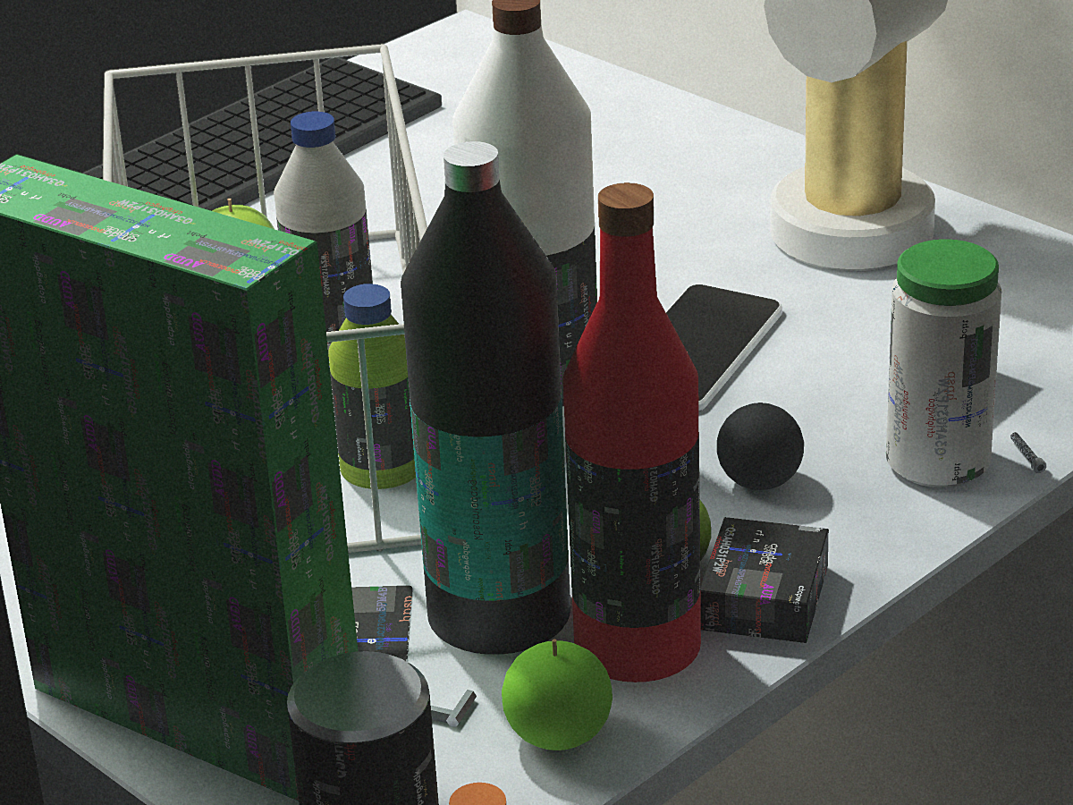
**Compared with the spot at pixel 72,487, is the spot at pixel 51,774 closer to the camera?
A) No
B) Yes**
A)

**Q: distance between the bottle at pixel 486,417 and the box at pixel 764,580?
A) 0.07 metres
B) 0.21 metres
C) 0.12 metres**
B)

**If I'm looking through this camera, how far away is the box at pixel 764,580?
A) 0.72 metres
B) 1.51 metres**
B)

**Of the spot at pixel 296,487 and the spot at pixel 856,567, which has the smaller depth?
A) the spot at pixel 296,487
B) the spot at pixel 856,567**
A)

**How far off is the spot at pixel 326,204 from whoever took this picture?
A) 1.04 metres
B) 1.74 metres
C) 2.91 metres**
B)

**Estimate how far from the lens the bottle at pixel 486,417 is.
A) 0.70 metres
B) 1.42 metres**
B)

